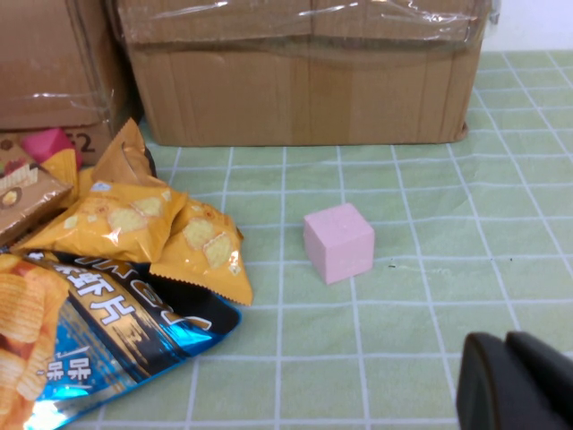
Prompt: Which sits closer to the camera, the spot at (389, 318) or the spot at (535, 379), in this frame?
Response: The spot at (535, 379).

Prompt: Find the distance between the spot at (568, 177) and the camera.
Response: 20.2 inches.

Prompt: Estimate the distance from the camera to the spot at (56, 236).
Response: 14.2 inches.

